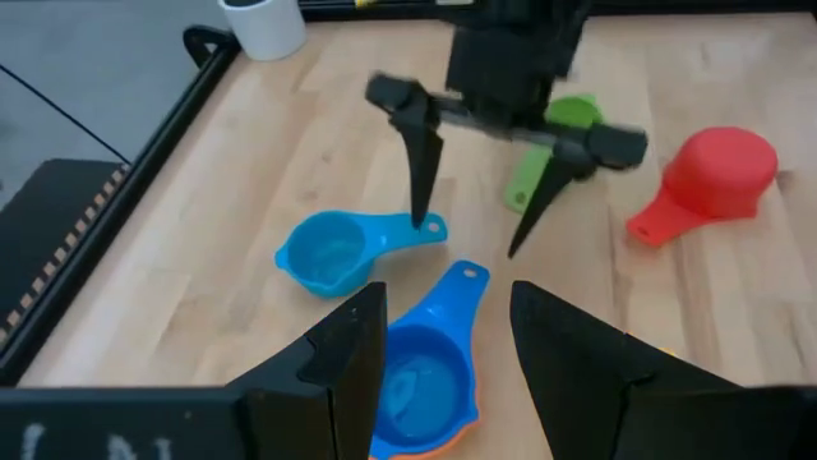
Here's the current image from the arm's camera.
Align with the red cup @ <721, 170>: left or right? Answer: The answer is right.
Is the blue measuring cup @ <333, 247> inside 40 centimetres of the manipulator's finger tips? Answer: Yes
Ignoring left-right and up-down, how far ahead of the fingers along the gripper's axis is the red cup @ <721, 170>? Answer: I'd say 23.2 centimetres.
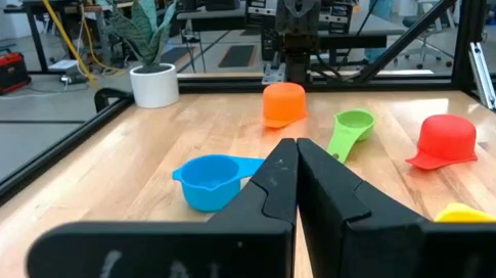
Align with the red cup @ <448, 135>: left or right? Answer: The answer is right.
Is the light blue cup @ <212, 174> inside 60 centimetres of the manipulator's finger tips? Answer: Yes
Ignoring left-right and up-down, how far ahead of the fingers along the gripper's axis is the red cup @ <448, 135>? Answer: I'd say 31.4 centimetres.
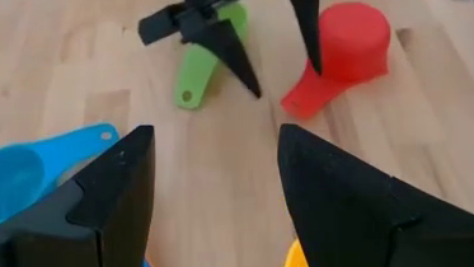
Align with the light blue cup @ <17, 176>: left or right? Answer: The answer is left.
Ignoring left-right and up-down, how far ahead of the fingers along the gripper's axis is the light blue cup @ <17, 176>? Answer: I'd say 23.0 centimetres.
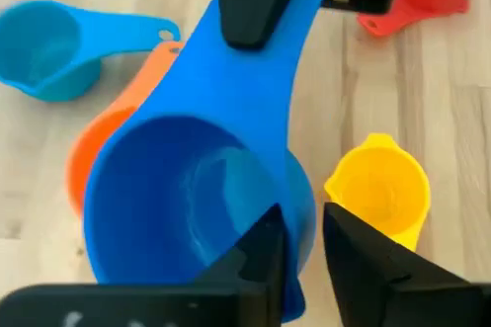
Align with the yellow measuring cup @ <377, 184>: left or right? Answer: The answer is right.
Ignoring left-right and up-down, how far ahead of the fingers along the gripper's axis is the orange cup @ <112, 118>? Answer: I'd say 9.9 centimetres.
